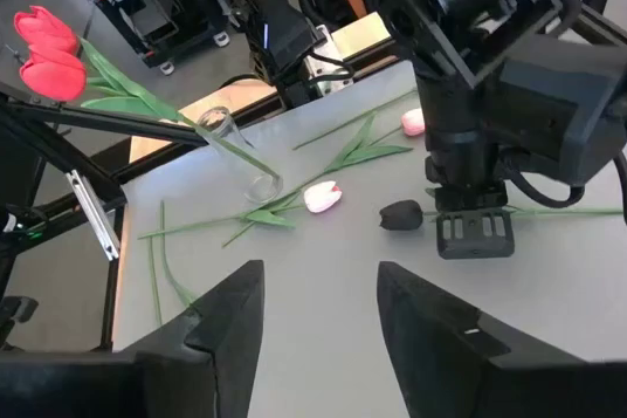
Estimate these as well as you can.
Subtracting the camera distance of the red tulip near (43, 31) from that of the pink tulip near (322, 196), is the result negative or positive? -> positive
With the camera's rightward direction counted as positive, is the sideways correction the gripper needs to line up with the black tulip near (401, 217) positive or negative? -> positive
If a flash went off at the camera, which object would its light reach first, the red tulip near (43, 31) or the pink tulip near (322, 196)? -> the red tulip
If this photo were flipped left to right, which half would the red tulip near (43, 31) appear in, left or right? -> right
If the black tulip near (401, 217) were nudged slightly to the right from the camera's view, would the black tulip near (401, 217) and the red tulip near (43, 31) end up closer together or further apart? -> further apart
